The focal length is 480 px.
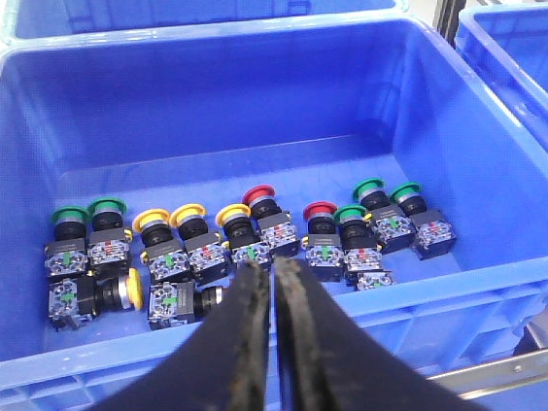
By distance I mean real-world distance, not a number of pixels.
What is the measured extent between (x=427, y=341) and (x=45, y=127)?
41.1 centimetres

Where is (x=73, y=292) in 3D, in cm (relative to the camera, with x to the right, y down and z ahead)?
(-17.2, 7.5, 41.5)

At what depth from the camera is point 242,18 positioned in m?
0.77

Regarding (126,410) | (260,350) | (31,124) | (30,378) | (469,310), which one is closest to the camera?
(126,410)

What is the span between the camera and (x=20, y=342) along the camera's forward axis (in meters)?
0.36

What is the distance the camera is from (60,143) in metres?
0.51

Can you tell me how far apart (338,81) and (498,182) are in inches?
8.42

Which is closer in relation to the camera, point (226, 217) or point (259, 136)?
point (226, 217)

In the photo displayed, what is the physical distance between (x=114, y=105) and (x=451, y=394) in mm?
487

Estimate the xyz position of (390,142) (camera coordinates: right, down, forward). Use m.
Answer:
(0.145, -0.079, 0.596)

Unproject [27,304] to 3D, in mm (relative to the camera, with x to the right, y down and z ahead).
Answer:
(-196, 79, 387)

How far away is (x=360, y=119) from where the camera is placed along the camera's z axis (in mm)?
597

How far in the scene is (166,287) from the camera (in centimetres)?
42.6

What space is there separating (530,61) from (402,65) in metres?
0.15

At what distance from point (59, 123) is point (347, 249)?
320 mm

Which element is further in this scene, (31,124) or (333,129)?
(333,129)

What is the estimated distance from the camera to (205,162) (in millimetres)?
568

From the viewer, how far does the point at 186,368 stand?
69 millimetres

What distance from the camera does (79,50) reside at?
439mm

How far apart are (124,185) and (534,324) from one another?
16.96 inches

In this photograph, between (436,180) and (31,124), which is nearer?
(31,124)

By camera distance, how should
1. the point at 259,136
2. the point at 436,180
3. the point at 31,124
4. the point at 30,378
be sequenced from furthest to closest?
1. the point at 259,136
2. the point at 436,180
3. the point at 31,124
4. the point at 30,378

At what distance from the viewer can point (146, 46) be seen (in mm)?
451
